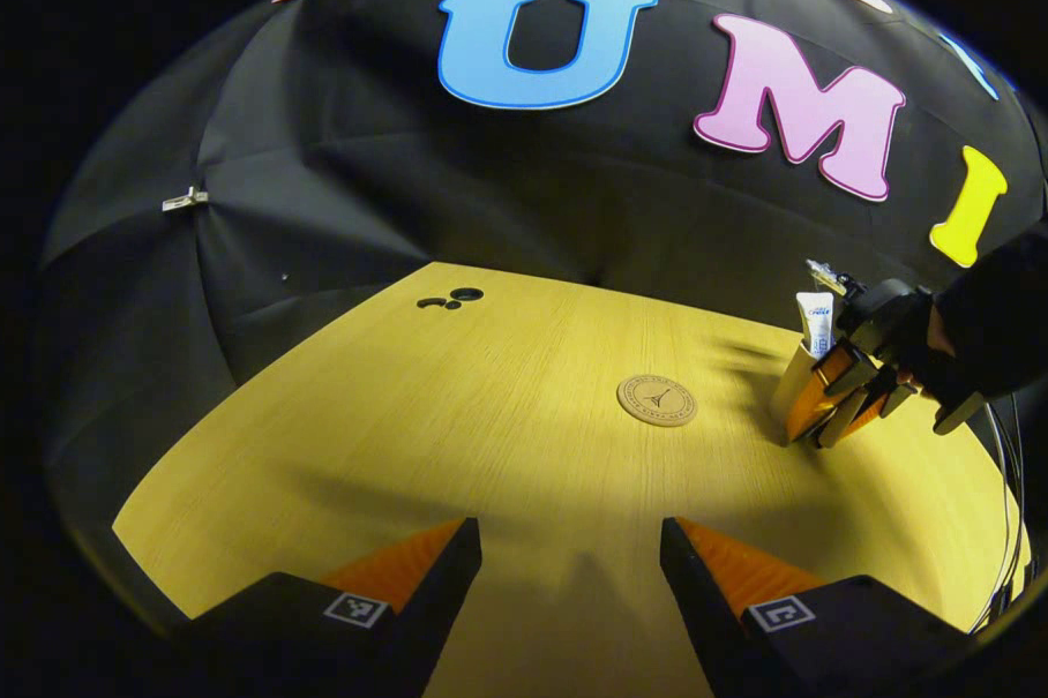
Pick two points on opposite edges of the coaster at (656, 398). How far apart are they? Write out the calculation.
Physical size ≈ 8.8 cm
Opposite edges: (618, 387), (694, 413)
Size in the image = √((694 − 618)² + (413 − 387)²) = 80 px
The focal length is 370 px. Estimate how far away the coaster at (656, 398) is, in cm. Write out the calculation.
Distance = focal length × physical size / size in the image = 370 × 8.8 / 80 = 40.7 cm
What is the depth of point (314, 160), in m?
0.424
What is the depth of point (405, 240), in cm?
58.3
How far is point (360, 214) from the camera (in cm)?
52.0
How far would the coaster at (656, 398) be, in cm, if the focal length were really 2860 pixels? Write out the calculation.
Distance = focal length × physical size / size in the image = 2860 × 8.8 / 80 = 314.6 cm
